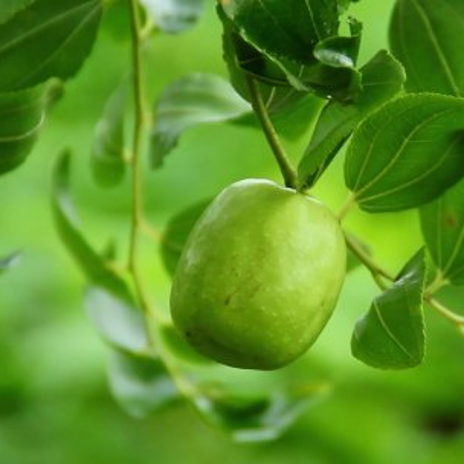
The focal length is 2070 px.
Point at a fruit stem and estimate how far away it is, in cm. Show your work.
Pixel: (272, 135)
Opposite edges: (248, 75), (295, 188)
Size in pixels = √((295 − 248)² + (188 − 75)²) = 122 px
Real size ≈ 2.1 cm
Distance from the camera = focal length × real size / size in pixels = 2070 × 2.1 / 122 = 35.6 cm
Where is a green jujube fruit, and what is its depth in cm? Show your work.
Pixel: (258, 275)
Opposite edges: (217, 360), (299, 194)
Size in pixels = √((299 − 217)² + (360 − 194)²) = 185 px
Real size ≈ 3.2 cm
Distance from the camera = focal length × real size / size in pixels = 2070 × 3.2 / 185 = 35.8 cm
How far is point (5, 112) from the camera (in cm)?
41.6
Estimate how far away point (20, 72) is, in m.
0.406
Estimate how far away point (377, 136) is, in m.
0.363
